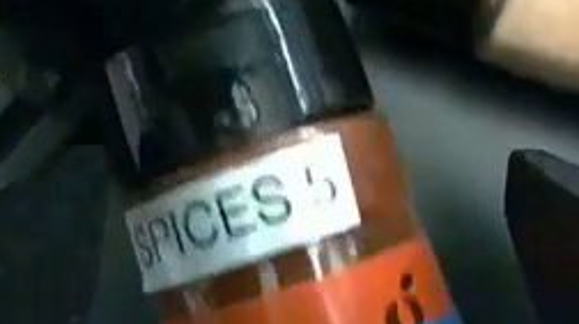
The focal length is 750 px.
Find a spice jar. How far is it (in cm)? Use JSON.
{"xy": [292, 276], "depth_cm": 10.0}
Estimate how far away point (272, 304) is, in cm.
10.0
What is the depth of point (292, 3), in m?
0.112
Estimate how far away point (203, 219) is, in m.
0.104
